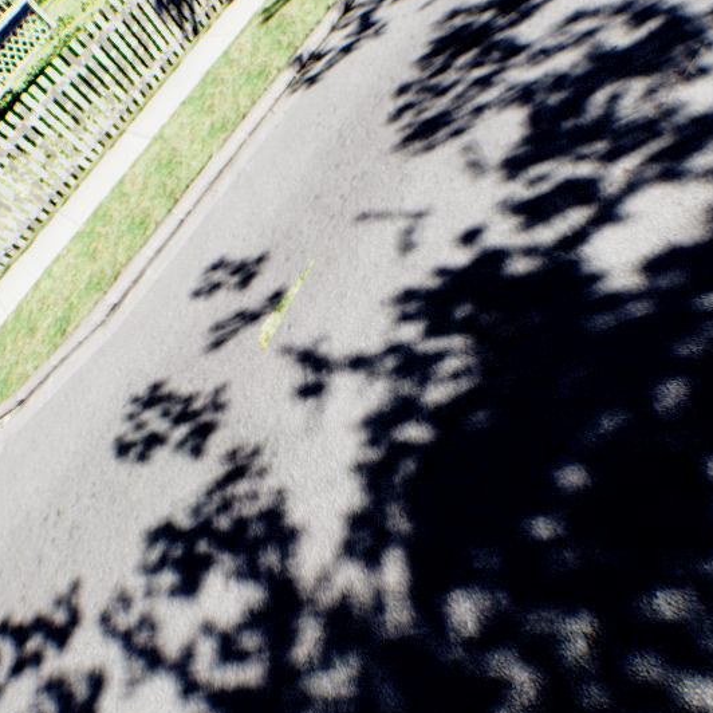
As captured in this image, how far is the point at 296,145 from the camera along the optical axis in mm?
4991

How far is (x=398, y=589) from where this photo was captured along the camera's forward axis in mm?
2535

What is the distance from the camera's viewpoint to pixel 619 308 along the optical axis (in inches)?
106

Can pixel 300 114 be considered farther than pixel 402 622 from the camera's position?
Yes

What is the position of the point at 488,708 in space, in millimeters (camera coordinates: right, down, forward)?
(643, 1731, 2150)

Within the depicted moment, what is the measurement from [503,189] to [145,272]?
13.8 ft

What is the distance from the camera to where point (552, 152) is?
3.40 meters

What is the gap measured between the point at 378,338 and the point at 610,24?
333 cm

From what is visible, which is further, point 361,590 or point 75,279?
point 75,279

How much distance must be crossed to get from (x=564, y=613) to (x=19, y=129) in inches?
357

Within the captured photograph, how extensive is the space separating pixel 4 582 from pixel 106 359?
2314 mm

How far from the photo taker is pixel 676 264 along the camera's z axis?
2.67 meters

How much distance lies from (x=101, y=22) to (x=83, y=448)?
688 cm

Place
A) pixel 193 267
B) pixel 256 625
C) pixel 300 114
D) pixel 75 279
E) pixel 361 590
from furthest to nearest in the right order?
1. pixel 75 279
2. pixel 300 114
3. pixel 193 267
4. pixel 256 625
5. pixel 361 590

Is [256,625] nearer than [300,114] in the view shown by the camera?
Yes

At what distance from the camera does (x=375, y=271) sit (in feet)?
12.0

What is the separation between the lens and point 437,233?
11.6 feet

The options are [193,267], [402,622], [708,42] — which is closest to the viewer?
[402,622]

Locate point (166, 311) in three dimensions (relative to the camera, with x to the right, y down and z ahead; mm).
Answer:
(-2129, -504, 4693)

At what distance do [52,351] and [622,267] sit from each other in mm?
5956

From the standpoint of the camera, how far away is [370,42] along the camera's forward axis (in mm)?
5261

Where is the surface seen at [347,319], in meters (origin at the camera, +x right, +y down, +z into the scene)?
(-0.08, -0.31, 3.55)

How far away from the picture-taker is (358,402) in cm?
317
